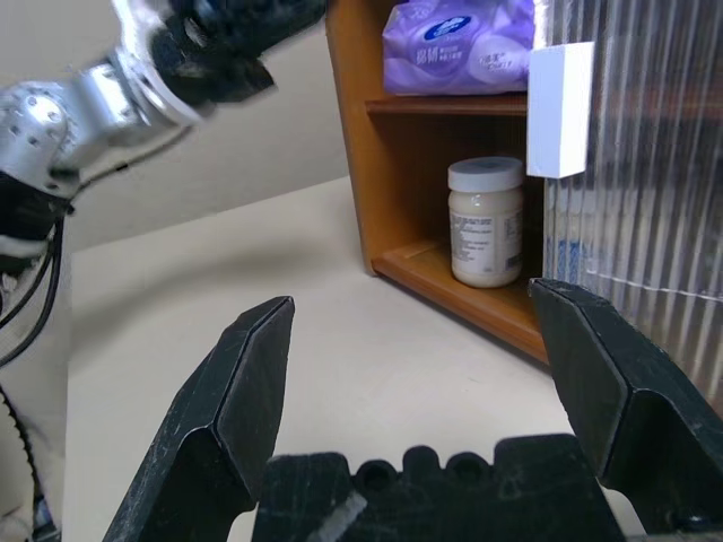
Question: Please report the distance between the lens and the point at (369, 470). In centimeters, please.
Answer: Approx. 6 centimetres.

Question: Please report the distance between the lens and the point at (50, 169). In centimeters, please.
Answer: Approx. 28 centimetres.

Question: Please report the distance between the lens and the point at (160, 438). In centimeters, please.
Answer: Approx. 7 centimetres.

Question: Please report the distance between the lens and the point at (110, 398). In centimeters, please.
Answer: Approx. 28 centimetres.

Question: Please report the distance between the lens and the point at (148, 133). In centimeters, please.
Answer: Approx. 29 centimetres.

